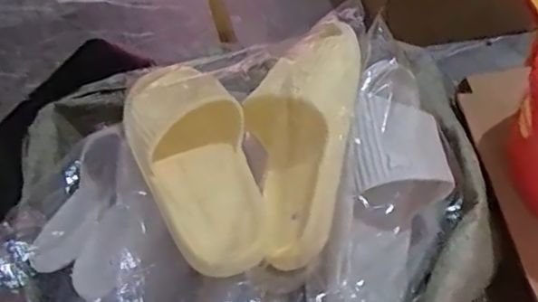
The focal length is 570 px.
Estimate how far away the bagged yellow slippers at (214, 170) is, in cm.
52.3
